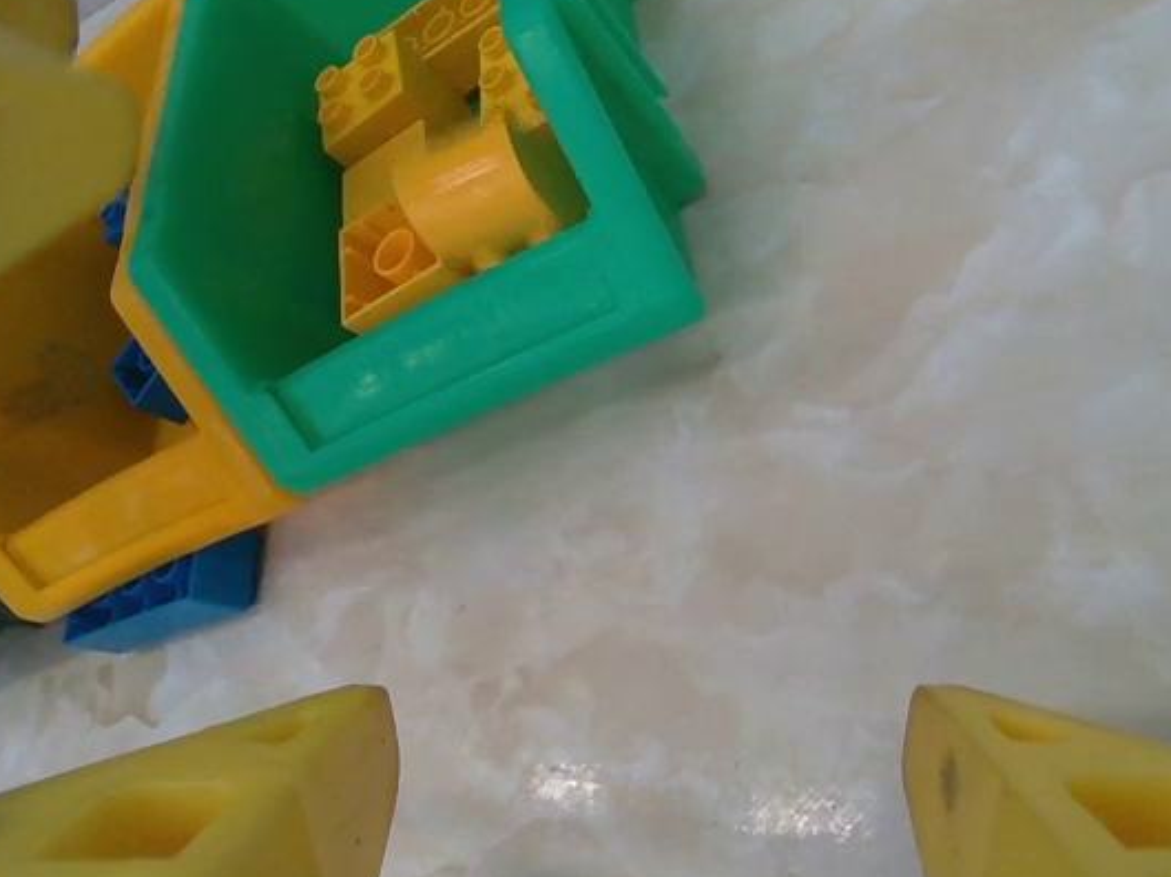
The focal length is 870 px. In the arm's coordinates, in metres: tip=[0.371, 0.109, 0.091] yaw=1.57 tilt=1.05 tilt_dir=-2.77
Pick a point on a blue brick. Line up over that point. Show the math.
Blue brick: pixel (206, 585)
Going straight down, the gripper lands at: (890, 778)
Offset right in the picture ≈ -0.184 m
Offset up in the picture ≈ 0.059 m
Picture right, in the arm's axes = (cos(yaw), sin(yaw)) = (cos(1.57), sin(1.57)) = (0.001, 1.000)
Picture up, in the arm's axes = (-sin(yaw), cos(yaw)) = (-1.000, 0.001)
Move = offset right × picture right + offset up × picture up = -0.184 × (0.001, 1.000) + 0.059 × (-1.000, 0.001) = (-0.059, -0.184) m
Goal = tip + move = (0.371, 0.109) + (-0.059, -0.184) = (0.312, -0.075) m
Distance to move = √((-0.059)² + (-0.184)²) = 0.193 m
Lined up to begin with (within 0.02 m)? 0.193 ≥ 0.02, so no
